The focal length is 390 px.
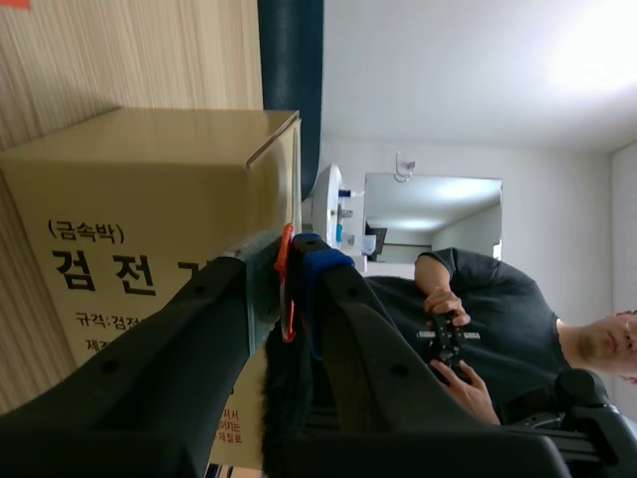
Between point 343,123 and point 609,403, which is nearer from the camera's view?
point 609,403

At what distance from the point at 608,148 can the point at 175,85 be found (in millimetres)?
3101

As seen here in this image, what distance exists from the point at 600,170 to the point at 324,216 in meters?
1.930

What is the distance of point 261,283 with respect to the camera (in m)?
0.111

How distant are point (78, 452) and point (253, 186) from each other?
0.109m

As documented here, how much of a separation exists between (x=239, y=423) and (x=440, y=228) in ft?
10.446

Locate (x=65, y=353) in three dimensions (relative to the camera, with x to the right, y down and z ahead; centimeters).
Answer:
(-12.9, 5.8, 19.2)

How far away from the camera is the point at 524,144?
8.715 feet

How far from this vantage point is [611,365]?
36.90 inches

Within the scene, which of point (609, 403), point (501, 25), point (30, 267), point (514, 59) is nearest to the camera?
point (30, 267)

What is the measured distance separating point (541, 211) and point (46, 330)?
9.747 feet

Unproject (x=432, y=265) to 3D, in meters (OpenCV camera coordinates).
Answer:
(0.291, 0.077, 1.051)

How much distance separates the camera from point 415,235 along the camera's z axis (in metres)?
3.098

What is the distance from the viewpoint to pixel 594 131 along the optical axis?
2.354m

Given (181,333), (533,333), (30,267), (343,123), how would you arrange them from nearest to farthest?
(181,333) < (30,267) < (533,333) < (343,123)

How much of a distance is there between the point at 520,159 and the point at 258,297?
3.001 m

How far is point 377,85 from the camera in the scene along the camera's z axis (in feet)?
6.829

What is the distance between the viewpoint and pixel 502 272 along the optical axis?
107.1cm

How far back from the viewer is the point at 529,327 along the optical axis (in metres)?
1.012

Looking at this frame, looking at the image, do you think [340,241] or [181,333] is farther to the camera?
[340,241]

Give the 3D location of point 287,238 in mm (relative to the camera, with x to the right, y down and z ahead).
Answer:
(-12, 0, 123)

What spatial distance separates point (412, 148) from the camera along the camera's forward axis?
2806 mm
